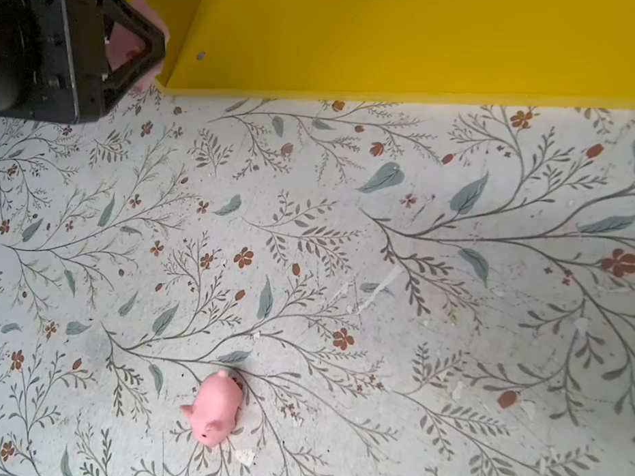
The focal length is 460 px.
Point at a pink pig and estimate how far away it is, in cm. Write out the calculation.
Location: (212, 412)
Endpoints: (192, 428), (238, 388)
Size in the image = √((238 - 192)² + (428 - 388)²) = 61 px
Actual size ≈ 3.9 cm
Distance = focal length · actual size / size in the image = 460 · 3.9 / 61 = 29.4 cm
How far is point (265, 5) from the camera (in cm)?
43.8
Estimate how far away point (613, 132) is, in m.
0.28
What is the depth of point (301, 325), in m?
0.33
